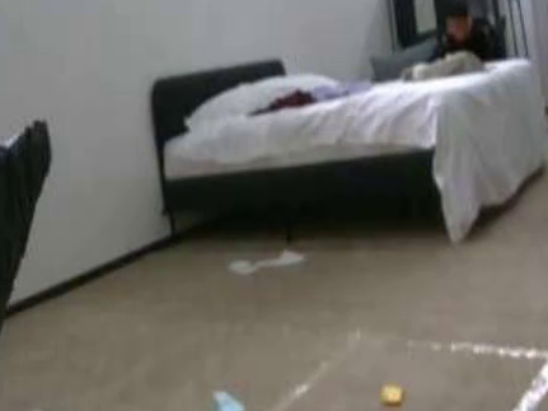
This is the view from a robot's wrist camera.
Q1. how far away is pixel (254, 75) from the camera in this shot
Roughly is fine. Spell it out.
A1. four hundred seventy-five centimetres

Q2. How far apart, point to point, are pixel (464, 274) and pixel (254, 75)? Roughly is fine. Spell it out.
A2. two hundred sixty-seven centimetres

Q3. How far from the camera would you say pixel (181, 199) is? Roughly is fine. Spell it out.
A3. three hundred ninety-six centimetres

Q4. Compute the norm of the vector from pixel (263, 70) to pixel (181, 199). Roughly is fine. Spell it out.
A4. one hundred twenty-nine centimetres

